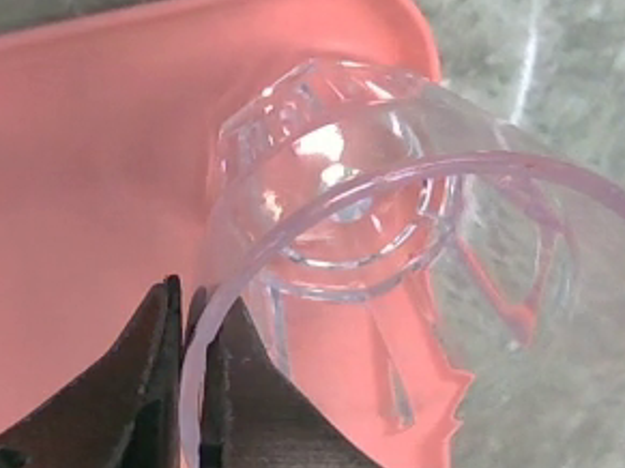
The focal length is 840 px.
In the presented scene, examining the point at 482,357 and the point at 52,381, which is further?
the point at 482,357

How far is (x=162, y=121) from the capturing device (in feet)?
0.65

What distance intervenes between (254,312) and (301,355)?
0.02 meters

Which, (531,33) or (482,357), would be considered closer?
(531,33)

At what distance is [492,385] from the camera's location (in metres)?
0.29

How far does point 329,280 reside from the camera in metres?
0.23

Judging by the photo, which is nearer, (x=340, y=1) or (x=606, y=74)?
(x=340, y=1)

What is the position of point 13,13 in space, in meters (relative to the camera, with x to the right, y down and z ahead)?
(-0.065, -0.048, 0.176)

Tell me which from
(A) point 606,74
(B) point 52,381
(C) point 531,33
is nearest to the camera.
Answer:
(B) point 52,381

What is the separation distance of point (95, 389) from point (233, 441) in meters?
0.02

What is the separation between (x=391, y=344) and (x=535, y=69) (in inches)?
3.71

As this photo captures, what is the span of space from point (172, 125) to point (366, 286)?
0.07 metres

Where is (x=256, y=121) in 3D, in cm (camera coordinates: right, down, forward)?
(-1.4, -2.8, 21.0)

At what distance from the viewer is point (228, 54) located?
0.20 m

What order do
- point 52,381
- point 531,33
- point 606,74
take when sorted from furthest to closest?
point 606,74
point 531,33
point 52,381

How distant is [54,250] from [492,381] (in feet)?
0.52

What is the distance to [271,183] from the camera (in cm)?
21.2

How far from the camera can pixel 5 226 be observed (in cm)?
18.8

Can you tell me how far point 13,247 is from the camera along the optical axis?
0.19 meters

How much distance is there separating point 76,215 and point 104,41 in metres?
0.04

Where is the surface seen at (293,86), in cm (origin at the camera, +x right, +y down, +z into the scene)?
(-0.5, -3.7, 21.2)

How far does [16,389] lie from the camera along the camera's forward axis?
8.07 inches

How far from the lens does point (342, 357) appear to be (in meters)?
0.25
